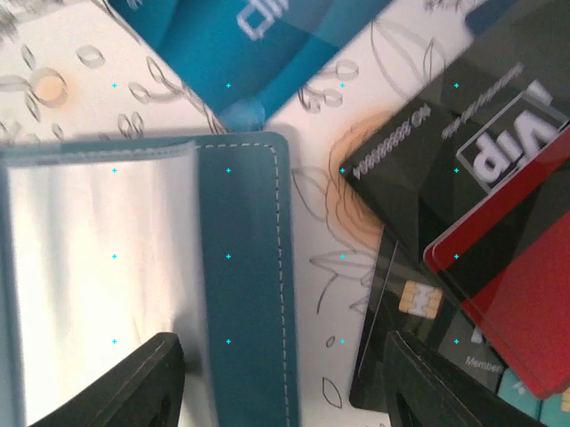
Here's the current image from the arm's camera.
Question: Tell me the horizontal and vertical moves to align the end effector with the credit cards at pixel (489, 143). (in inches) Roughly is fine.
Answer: Go 2 in right and 2 in up.

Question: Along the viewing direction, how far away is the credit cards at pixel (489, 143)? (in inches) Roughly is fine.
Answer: It's roughly 4 in from the lens.

